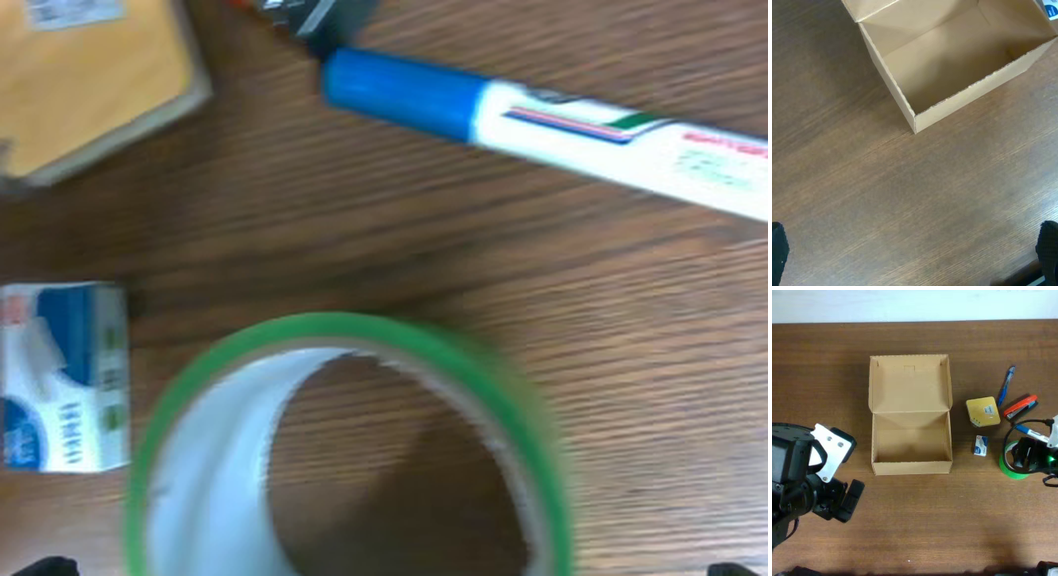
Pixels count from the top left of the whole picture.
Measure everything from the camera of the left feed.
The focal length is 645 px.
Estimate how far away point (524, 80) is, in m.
0.15
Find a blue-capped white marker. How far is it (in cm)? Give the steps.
Position in the image: (638, 147)
Edges: (647, 191), (662, 120)
Apparent size = √((662 − 647)² + (191 − 120)²) = 73 px
Real size ≈ 1.5 cm
Distance from the camera = focal length × real size ÷ apparent size = 645 × 1.5 ÷ 73 = 13.3 cm
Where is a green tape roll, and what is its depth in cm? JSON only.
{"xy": [351, 517], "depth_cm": 17.1}
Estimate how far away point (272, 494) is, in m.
0.18
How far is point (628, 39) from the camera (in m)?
0.15
